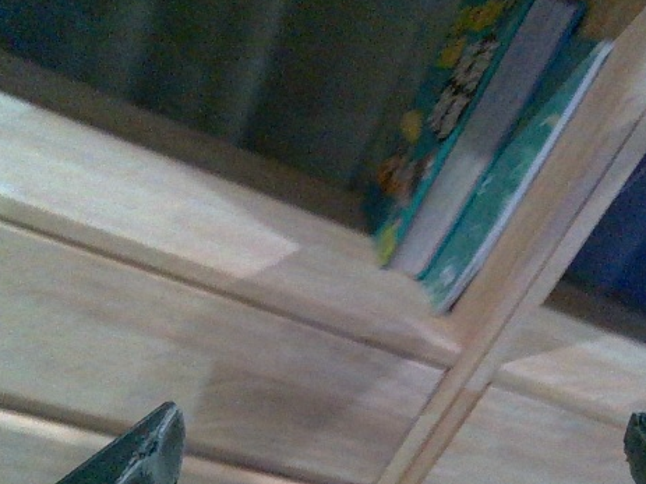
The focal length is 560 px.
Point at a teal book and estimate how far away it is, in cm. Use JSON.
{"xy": [476, 230], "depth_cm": 44.1}
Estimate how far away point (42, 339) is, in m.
0.379
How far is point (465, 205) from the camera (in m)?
0.466
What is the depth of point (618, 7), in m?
0.371
